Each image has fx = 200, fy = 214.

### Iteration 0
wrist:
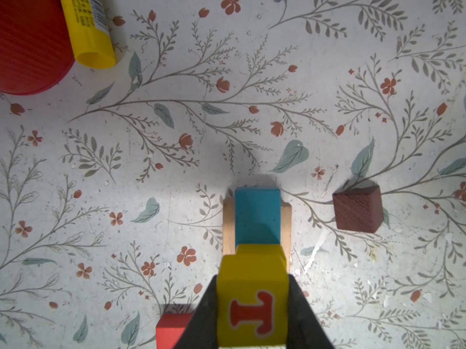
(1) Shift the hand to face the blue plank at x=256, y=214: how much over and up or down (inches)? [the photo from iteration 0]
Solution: Correction is 0.2 in to the right and 0.4 in up.
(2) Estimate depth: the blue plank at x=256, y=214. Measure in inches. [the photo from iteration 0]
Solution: Depth: 4.9 in.

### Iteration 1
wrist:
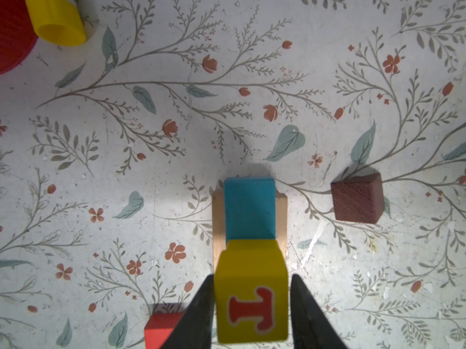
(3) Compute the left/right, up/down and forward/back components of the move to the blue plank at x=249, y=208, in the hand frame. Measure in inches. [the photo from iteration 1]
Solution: That's 0.0 in to the left, 0.8 in up and 1.2 in forward.
